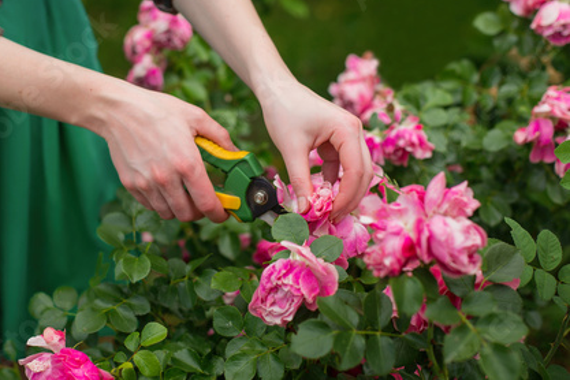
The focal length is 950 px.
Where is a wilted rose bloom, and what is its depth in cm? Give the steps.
Position in the image: (59, 360)
Opposite edges: (26, 343), (112, 377)
Apparent size = √((112 - 26)² + (377 - 343)²) = 92 px
Physical size ≈ 7.9 cm
Depth = focal length · physical size / apparent size = 950 · 7.9 / 92 = 81.6 cm
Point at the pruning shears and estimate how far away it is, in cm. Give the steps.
Position in the image: (242, 183)
Opposite edges: (202, 137), (272, 223)
Apparent size = √((272 - 202)² + (223 - 137)²) = 111 px
Physical size ≈ 9.8 cm
Depth = focal length · physical size / apparent size = 950 · 9.8 / 111 = 83.9 cm
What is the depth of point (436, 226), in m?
0.688
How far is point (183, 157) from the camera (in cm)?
80.7
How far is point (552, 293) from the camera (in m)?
0.787
